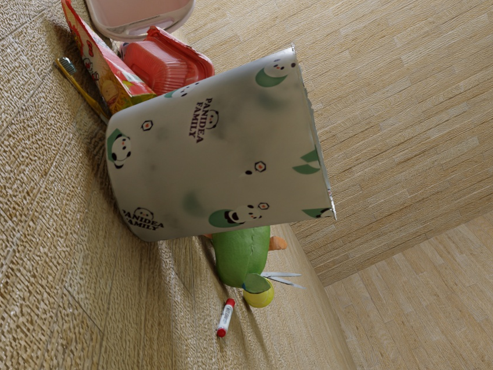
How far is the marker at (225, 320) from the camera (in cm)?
87.2
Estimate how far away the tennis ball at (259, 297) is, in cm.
110.3
